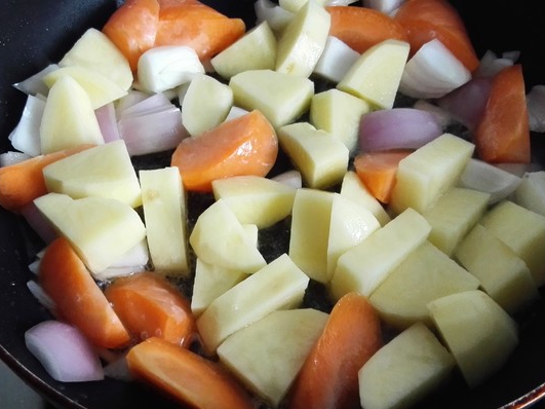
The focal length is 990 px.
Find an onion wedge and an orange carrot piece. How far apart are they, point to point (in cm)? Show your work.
Onion wedge: pixel (64, 351), depth: about 35.1 cm
Orange carrot piece: pixel (194, 383), depth: about 33.4 cm
Offset across the image: about 4.8 cm
Depth offset = 35.1 - 33.4 = 1.7 cm
Distance = sqrt(offset across the image^2 + depth offset^2) = sqrt(4.8^2 + 1.7^2) = 5.1 cm
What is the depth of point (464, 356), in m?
0.337
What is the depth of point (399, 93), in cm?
43.0
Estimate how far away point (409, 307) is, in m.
0.354
